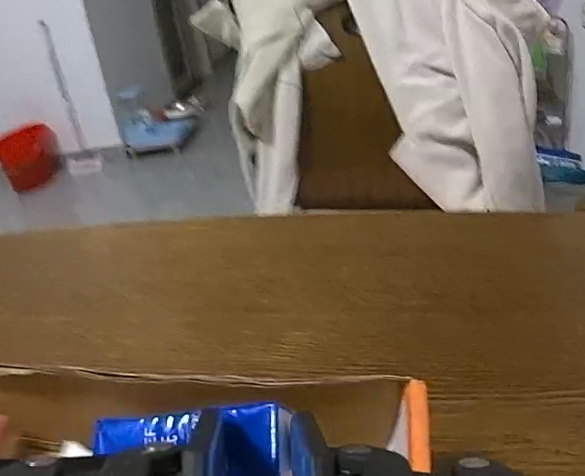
Pixel (230, 394) lies at roughly 9 inches from the camera.
In this image, the depth of the open box at (414, 419) is roughly 7 inches.
The distance between the camera and the brown table at (509, 310) comes out to 13 inches.
The camera is separated from pixel (162, 242) by 18 inches.
The distance between the lens and pixel (27, 243) is 20 inches.
The camera's distance to pixel (219, 51) is greater than its distance to pixel (342, 462) by 165 inches.
Measured in 3D, the distance from the open box at (414, 419) to the brown table at (509, 310) is 7 inches.
